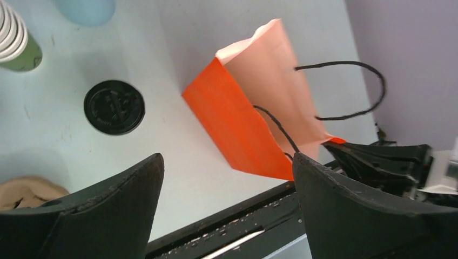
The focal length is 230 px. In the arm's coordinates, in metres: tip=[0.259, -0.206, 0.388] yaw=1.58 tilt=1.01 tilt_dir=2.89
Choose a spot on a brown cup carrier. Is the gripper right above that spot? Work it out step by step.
Brown cup carrier: at (26, 191)
Where the gripper would land: (164, 151)
Gap right in the image ≈ -0.223 m
Gap up in the image ≈ -0.061 m
Image right, in the arm's axes = (cos(yaw), sin(yaw)) = (cos(1.58), sin(1.58)) = (-0.009, 1.000)
Image up, in the arm's axes = (-sin(yaw), cos(yaw)) = (-1.000, -0.009)
Move = gap right · image right + gap up · image up = -0.223 · (-0.009, 1.000) + (-0.061) · (-1.000, -0.009) = (0.063, -0.222) m
Target = tip + move = (0.259, -0.206) + (0.063, -0.222) = (0.322, -0.428) m
Length of the move = √(0.063² + (-0.222)²) = 0.231 m
Lined up (within 0.02 m)? 0.231 ≥ 0.02, so no
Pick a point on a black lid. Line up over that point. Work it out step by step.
Black lid: at (113, 100)
Where the gripper would land: (164, 151)
Gap right in the image ≈ -0.091 m
Gap up in the image ≈ 0.084 m
Image right, in the arm's axes = (cos(yaw), sin(yaw)) = (cos(1.58), sin(1.58)) = (-0.009, 1.000)
Image up, in the arm's axes = (-sin(yaw), cos(yaw)) = (-1.000, -0.009)
Move = gap right · image right + gap up · image up = -0.091 · (-0.009, 1.000) + 0.084 · (-1.000, -0.009) = (-0.083, -0.092) m
Target = tip + move = (0.259, -0.206) + (-0.083, -0.092) = (0.176, -0.298) m
Length of the move = √((-0.083)² + (-0.092)²) = 0.124 m
Lined up before moving (within 0.02 m)? 0.124 ≥ 0.02, so no
